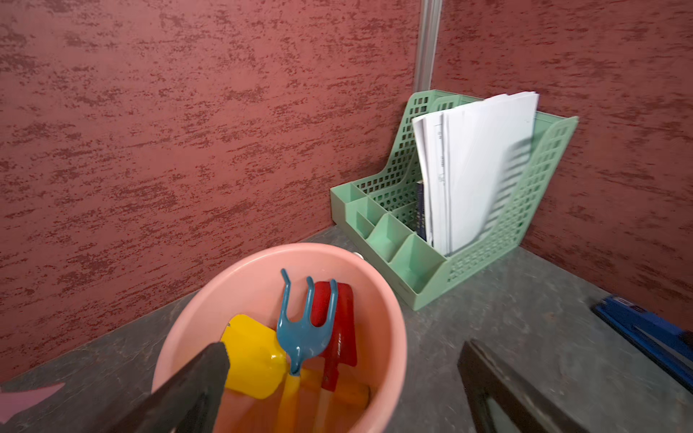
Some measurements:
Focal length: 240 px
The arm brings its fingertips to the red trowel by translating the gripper 0 centimetres left, 18 centimetres down and 13 centimetres forward.
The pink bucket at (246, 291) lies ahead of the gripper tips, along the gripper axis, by 16 centimetres.
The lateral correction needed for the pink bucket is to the left.
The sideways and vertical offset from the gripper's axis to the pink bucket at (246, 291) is 12 centimetres left and 12 centimetres down.
